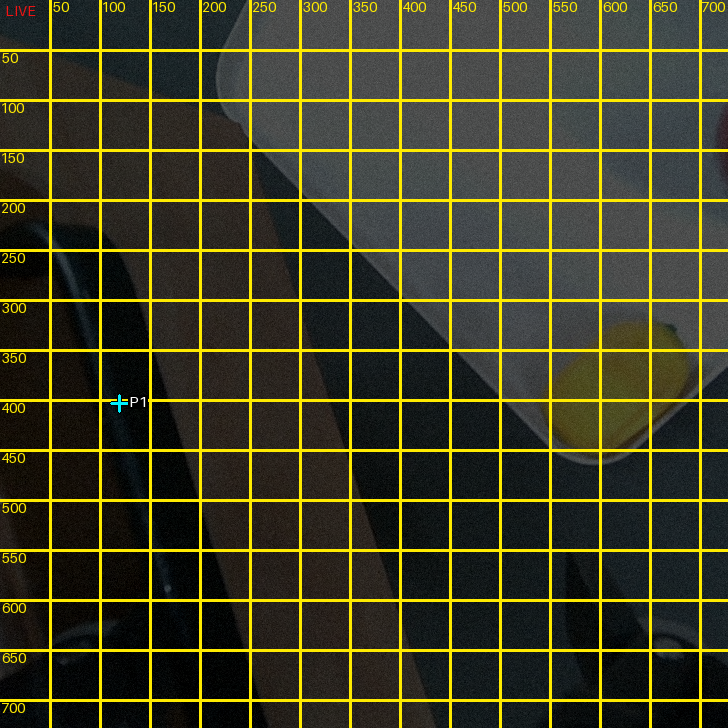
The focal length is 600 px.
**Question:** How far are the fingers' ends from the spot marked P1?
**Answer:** ~3.0 inches

